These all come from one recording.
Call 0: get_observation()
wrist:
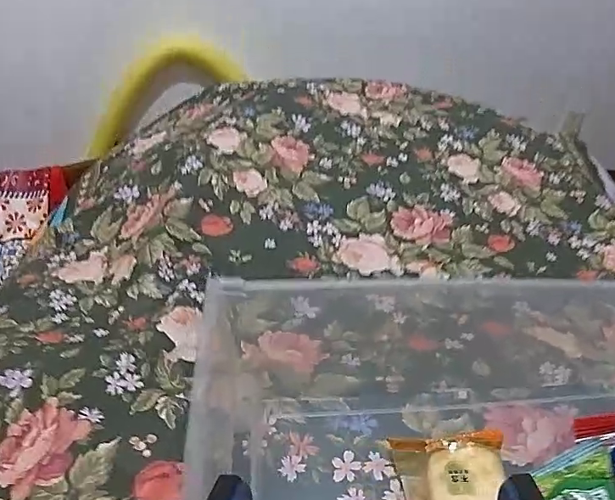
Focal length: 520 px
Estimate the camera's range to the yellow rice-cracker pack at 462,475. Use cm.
19.0 cm.
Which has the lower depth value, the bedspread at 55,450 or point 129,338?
The bedspread at 55,450.
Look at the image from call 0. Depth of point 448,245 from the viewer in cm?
46.3 cm.
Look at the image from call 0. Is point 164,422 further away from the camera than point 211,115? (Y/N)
N.
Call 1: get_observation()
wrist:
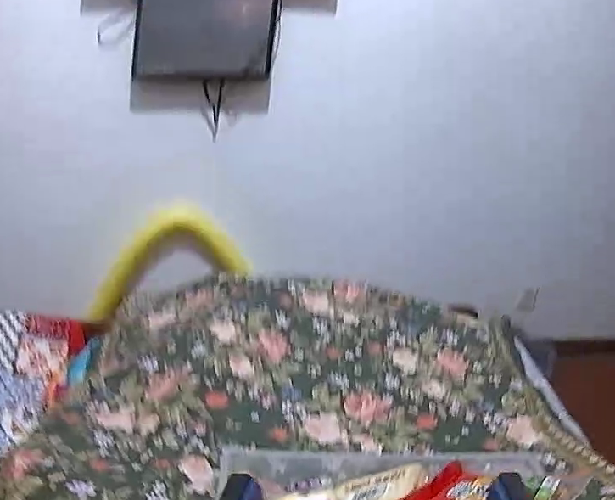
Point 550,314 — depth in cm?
192.9 cm.
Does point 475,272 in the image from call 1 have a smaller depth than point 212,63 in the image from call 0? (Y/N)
N.
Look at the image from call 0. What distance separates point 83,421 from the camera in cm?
24.1 cm.
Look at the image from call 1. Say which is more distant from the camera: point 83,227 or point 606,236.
Point 606,236.
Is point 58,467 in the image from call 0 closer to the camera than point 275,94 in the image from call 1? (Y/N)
Y.
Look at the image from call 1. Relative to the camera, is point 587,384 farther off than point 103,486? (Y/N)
Y.
